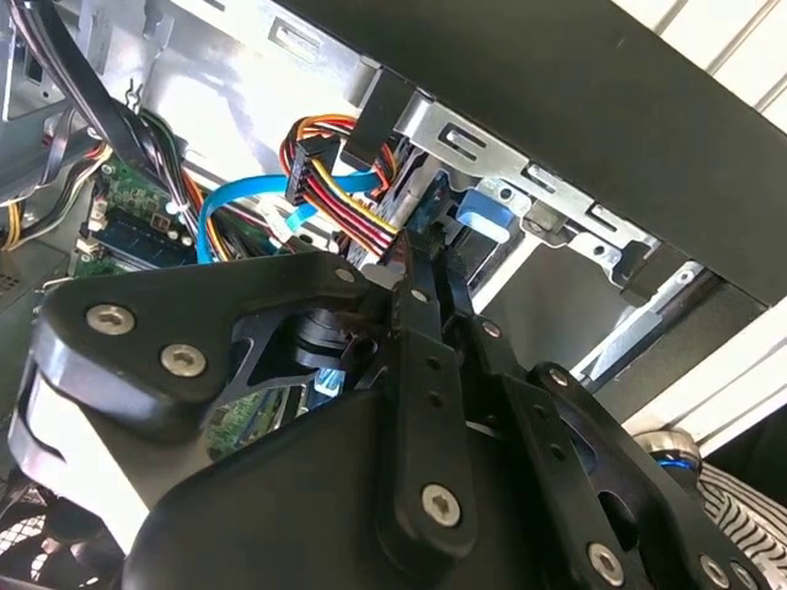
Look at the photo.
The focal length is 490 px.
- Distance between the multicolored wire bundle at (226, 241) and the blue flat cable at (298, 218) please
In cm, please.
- 5 centimetres
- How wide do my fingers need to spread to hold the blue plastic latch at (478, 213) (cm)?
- 1 centimetre
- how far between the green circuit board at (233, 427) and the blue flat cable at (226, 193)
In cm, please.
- 30 centimetres
